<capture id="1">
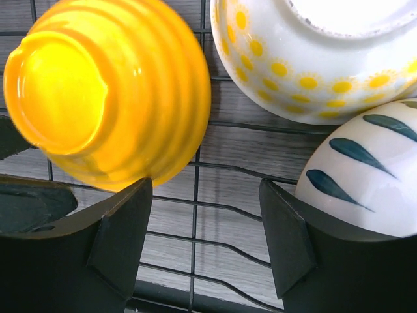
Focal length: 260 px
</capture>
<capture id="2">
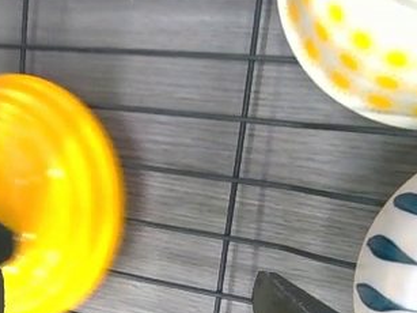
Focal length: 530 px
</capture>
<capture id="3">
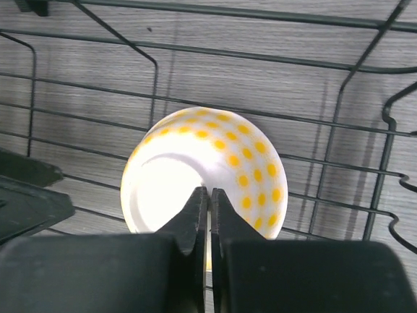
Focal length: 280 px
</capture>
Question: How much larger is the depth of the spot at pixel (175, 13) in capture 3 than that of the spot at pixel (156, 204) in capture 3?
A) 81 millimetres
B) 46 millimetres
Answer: A) 81 millimetres

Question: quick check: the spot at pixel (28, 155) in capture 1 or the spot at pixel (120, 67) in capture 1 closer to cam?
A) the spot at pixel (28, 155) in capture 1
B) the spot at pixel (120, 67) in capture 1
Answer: B) the spot at pixel (120, 67) in capture 1

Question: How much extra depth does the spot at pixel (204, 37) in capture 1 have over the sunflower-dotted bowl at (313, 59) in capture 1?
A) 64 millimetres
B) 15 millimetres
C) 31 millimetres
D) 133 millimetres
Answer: A) 64 millimetres

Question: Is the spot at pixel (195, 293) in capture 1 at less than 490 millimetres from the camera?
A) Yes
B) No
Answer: A) Yes

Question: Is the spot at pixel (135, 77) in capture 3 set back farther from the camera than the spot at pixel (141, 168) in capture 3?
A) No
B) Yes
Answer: B) Yes

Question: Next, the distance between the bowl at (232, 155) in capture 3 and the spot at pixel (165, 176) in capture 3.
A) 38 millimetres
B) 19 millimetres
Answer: A) 38 millimetres

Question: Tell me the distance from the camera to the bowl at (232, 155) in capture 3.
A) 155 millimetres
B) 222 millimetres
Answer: A) 155 millimetres

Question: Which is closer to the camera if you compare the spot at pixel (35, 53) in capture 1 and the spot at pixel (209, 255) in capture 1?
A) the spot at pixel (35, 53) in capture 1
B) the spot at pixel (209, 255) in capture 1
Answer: A) the spot at pixel (35, 53) in capture 1

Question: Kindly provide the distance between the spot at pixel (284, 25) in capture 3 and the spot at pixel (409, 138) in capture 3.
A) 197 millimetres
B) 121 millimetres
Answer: B) 121 millimetres

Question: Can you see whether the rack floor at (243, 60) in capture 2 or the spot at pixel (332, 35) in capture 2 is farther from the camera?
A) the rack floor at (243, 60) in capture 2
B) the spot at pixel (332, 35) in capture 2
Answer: A) the rack floor at (243, 60) in capture 2

